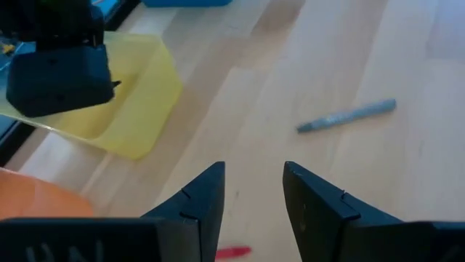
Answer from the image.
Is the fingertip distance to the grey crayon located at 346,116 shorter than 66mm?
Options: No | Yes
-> No
